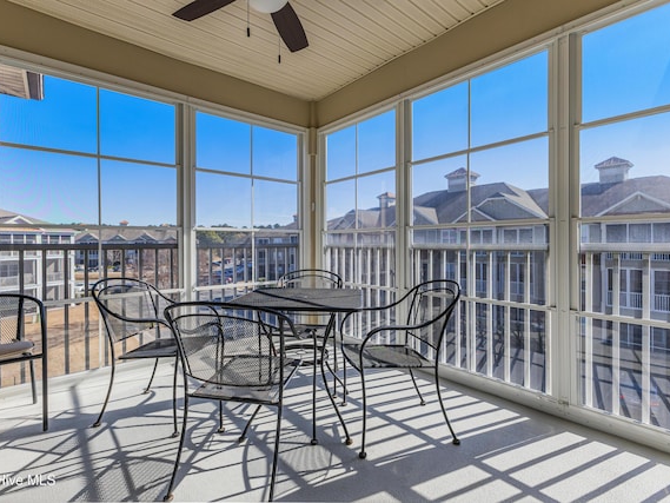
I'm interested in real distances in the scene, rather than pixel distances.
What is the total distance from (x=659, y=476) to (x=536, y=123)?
2.18 metres

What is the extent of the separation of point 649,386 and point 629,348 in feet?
0.76

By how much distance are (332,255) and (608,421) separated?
114 inches

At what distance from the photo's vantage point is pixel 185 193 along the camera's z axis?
3.40 m

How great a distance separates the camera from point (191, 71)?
3416mm

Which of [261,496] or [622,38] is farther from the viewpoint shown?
[622,38]

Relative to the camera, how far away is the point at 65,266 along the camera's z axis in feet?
9.26

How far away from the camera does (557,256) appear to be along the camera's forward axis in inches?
94.0

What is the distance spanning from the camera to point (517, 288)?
264 centimetres

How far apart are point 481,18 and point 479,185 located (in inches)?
51.0

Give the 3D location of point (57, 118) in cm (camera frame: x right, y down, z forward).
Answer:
(-229, -109, 277)

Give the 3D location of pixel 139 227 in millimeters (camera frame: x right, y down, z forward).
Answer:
(-1822, -219, 3161)

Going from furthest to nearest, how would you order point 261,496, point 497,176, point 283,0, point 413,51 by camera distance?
point 413,51, point 497,176, point 283,0, point 261,496

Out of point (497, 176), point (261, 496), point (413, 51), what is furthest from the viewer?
point (413, 51)

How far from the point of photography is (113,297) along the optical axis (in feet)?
9.70

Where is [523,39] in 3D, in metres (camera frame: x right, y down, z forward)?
(1.35, -1.52, 2.52)

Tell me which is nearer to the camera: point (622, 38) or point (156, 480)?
point (156, 480)

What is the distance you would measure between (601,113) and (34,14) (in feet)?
13.5

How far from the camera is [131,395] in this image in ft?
8.72

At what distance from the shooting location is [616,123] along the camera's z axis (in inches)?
85.2

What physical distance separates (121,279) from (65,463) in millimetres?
1473

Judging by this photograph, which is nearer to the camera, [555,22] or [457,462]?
[457,462]

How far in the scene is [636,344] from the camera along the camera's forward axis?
7.07 ft
